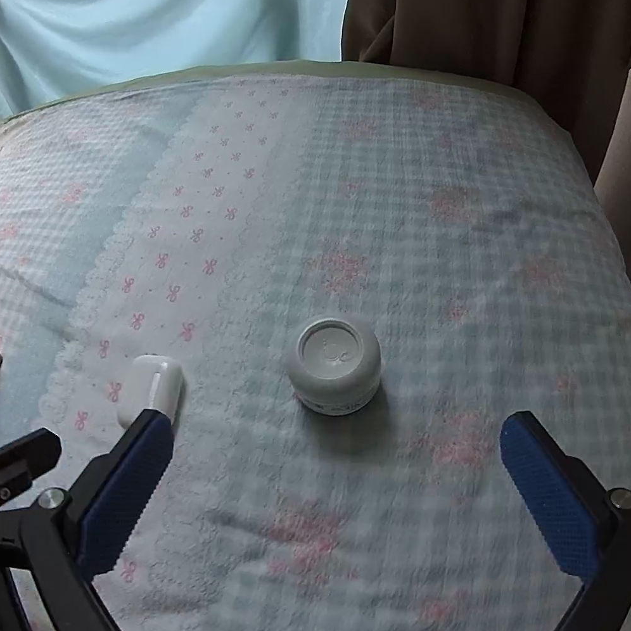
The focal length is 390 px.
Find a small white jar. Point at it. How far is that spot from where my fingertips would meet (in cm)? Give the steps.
Where the fingertips would meet: pixel (335, 412), depth ≈ 12.9 cm
Small white jar: pixel (334, 366), depth ≈ 21.1 cm
Ahead = object depth − fingertip depth = 21.1 − 12.9 = 8.2 cm
Right of the fingertips ≈ 0.0 cm
Down from the fingertips ≈ -0.3 cm
Total distance = √(ahead² + right² + down²) = √(8.2² + 0.0² + (-0.3)²) = 8.2 cm
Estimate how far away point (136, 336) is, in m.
0.278
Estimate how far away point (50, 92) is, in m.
0.810
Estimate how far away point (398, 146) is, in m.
0.389
